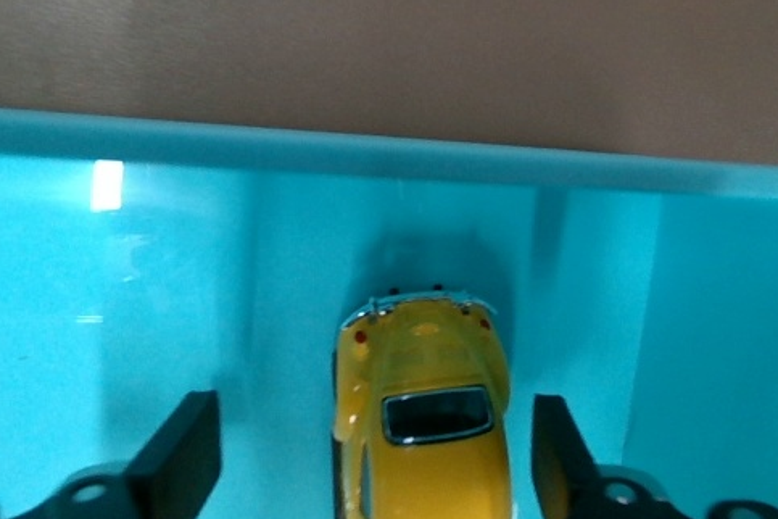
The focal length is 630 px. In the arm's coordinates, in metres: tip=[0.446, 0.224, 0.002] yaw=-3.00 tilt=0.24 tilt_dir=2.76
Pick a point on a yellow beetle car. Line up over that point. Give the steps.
Yellow beetle car: at (426, 431)
Spot straight below the gripper: (378, 417)
Gap right in the picture ≈ 0.007 m
Gap up in the picture ≈ 0.012 m (measured parallel to the ground, though from here the point appears below the landing spot)
Picture right, in the arm's axes = (cos(yaw), sin(yaw)) = (cos(-3.00), sin(-3.00)) = (-0.990, -0.141)
Picture up, in the arm's axes = (-sin(yaw), cos(yaw)) = (0.141, -0.990)
Move = gap right * picture right + gap up * picture up = 0.007 * (-0.990, -0.141) + 0.012 * (0.141, -0.990) = (-0.005, -0.013) m
New position = tip + move = (0.446, 0.224) + (-0.005, -0.013) = (0.441, 0.211) m
Length of the move = sqrt((-0.005)^2 + (-0.013)^2) = 0.014 m
Already lined up (within 0.02 m)? 0.014 < 0.02, so yes
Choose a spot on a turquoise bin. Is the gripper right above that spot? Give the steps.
Turquoise bin: at (91, 287)
Spot straight below the gripper: (378, 417)
Gap right in the picture ≈ -0.070 m
Gap up in the picture ≈ 0.037 m
Picture right, in the arm's axes = (cos(yaw), sin(yaw)) = (cos(-3.00), sin(-3.00)) = (-0.990, -0.141)
Picture up, in the arm's axes = (-sin(yaw), cos(yaw)) = (0.141, -0.990)
Move = gap right * picture right + gap up * picture up = -0.070 * (-0.990, -0.141) + 0.037 * (0.141, -0.990) = (0.075, -0.027) m
New position = tip + move = (0.446, 0.224) + (0.075, -0.027) = (0.521, 0.197) m
Length of the move = sqrt(0.075^2 + (-0.027)^2) = 0.080 m
Lined up (within 0.02 m)? 0.080 >= 0.02, so no
